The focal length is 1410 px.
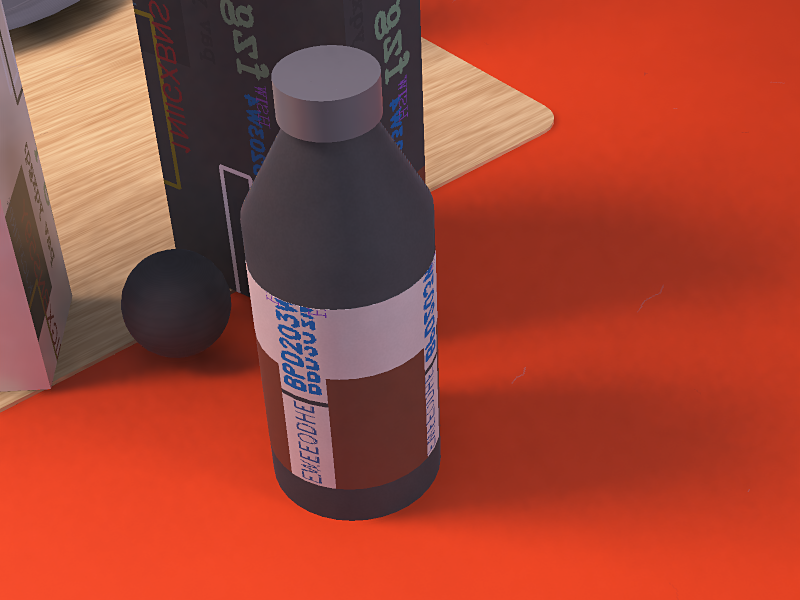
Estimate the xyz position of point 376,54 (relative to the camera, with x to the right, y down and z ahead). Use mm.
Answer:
(-8, -79, 454)

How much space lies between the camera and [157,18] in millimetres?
485

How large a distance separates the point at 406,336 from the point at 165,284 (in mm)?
116

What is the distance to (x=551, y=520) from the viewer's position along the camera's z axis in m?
0.46

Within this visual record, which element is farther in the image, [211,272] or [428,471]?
[211,272]

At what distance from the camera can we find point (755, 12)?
0.71m

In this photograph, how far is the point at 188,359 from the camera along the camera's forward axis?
52.2 cm

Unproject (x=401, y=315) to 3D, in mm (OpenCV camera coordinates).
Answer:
(0, 5, 410)

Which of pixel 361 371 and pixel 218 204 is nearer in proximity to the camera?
pixel 361 371

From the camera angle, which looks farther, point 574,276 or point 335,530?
point 574,276

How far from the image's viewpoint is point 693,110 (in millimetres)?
641

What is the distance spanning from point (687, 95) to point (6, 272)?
0.33 m

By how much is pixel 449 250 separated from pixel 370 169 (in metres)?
0.18

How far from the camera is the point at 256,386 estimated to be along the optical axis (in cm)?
50.9

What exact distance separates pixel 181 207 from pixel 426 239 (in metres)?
0.16

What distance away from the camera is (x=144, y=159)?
2.046ft

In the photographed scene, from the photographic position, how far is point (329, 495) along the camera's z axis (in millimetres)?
452

